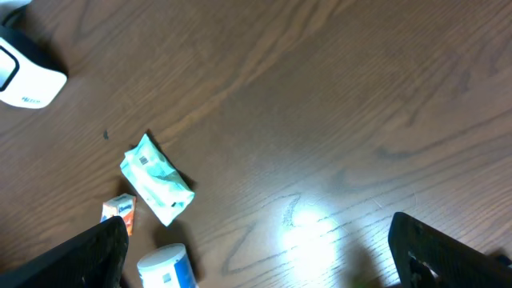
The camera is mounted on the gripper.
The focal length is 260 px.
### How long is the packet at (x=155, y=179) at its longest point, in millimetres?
It measures roughly 129 millimetres.

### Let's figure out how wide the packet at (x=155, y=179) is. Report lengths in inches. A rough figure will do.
Approximately 3 inches.

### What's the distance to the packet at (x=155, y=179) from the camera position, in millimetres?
The depth is 410 millimetres.

